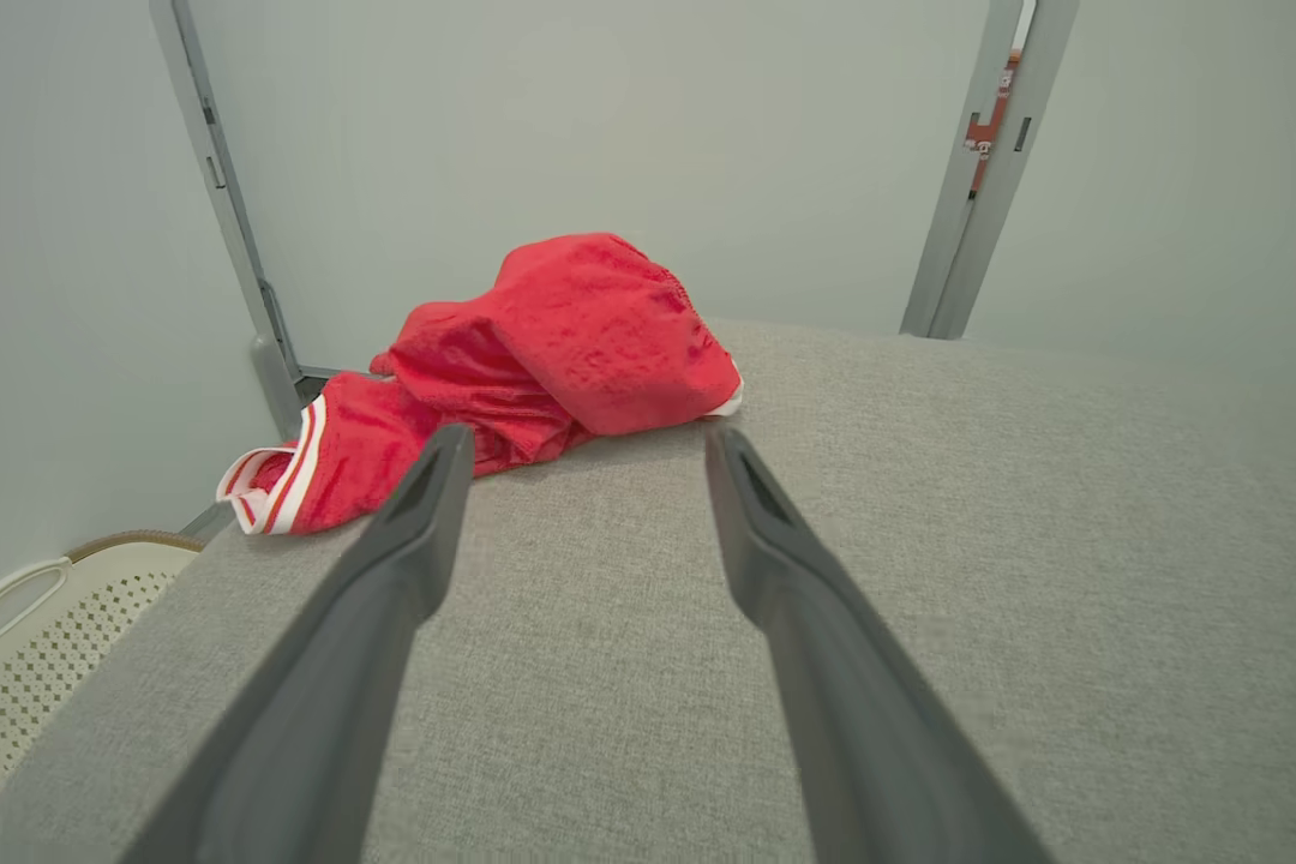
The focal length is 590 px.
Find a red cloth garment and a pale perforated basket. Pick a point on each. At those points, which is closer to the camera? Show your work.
Red cloth garment: pixel (574, 358), depth ≈ 29.1 cm
Pale perforated basket: pixel (46, 622), depth ≈ 54.2 cm
Compare the depths: 29.1 < 54.2
Answer: red cloth garment
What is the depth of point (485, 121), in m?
0.743
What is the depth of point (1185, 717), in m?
0.198
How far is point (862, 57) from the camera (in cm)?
61.0
